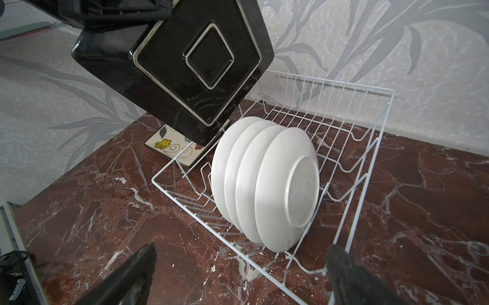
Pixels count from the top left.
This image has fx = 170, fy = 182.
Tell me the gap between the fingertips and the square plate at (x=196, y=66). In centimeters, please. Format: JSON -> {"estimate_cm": 21.3}
